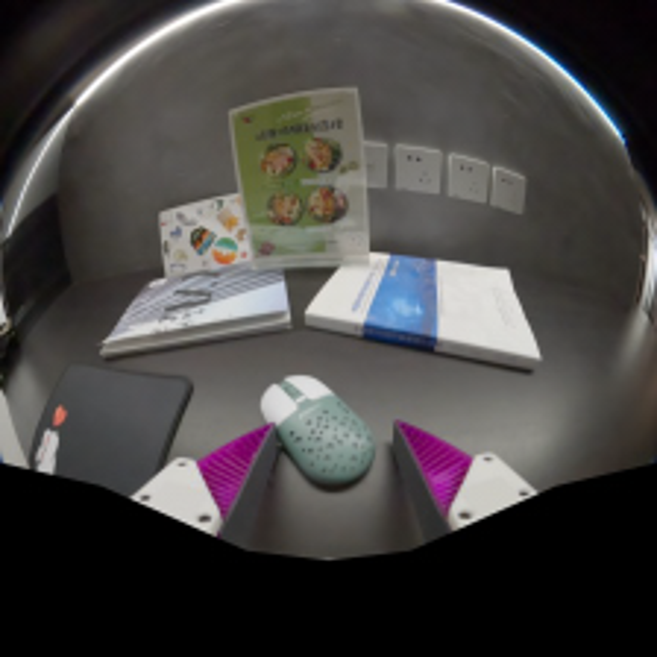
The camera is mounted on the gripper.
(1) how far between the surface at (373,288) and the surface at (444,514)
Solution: 0.308 meters
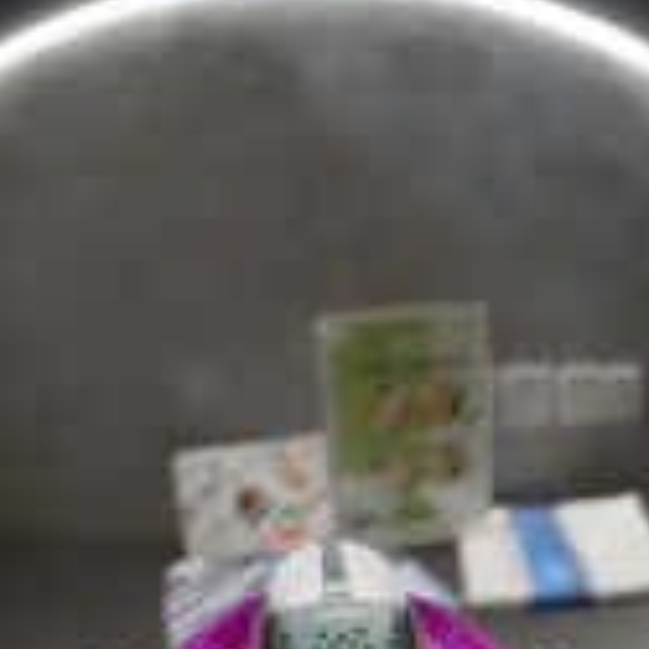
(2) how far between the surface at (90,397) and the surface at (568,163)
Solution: 0.840 meters
